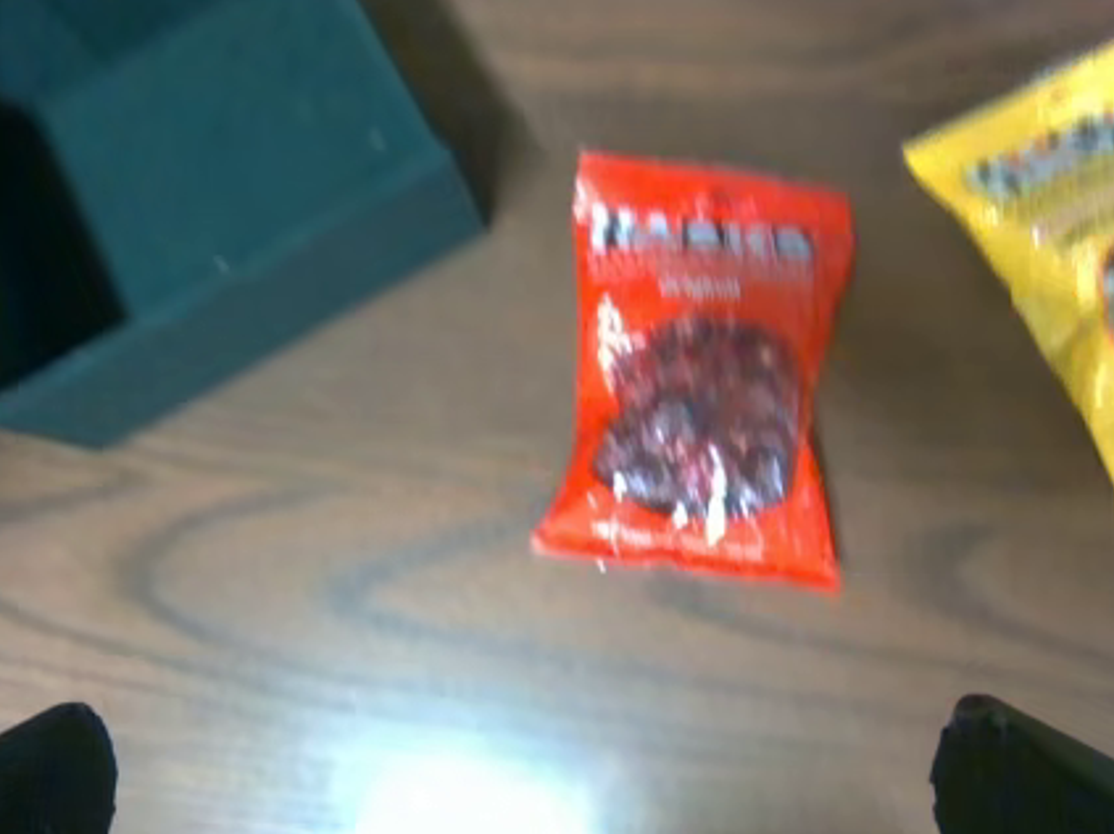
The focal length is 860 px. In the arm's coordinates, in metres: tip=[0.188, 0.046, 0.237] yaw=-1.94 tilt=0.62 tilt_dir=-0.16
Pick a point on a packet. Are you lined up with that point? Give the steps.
Packet: at (715, 245)
Spot straight below the gripper: (611, 647)
Error right in the image ≈ 0.043 m
Error up in the image ≈ 0.155 m
Image right, in the arm's axes = (cos(yaw), sin(yaw)) = (cos(-1.94), sin(-1.94)) = (-0.361, -0.933)
Image up, in the arm's axes = (-sin(yaw), cos(yaw)) = (0.933, -0.361)
Move = error right * image right + error up * image up = 0.043 * (-0.361, -0.933) + 0.155 * (0.933, -0.361) = (0.129, -0.096) m
Goal = tip + move = (0.188, 0.046) + (0.129, -0.096) = (0.317, -0.050) m
Distance to move = sqrt(0.129^2 + (-0.096)^2) = 0.161 m
Lined up (within 0.02 m)? 0.161 >= 0.02, so no
